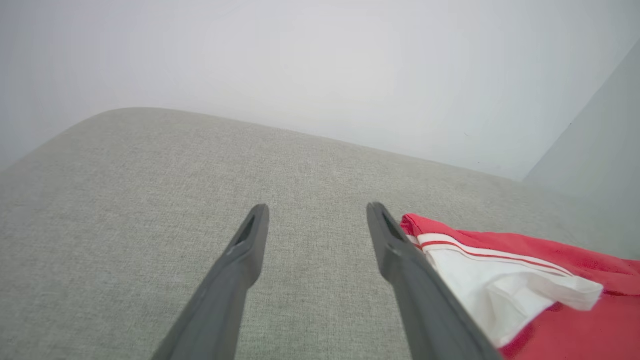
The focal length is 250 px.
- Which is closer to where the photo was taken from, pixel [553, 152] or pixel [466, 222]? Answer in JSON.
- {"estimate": "pixel [466, 222]"}
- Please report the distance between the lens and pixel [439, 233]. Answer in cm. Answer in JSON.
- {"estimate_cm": 23.3}
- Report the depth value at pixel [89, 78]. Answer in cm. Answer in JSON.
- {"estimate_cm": 50.9}
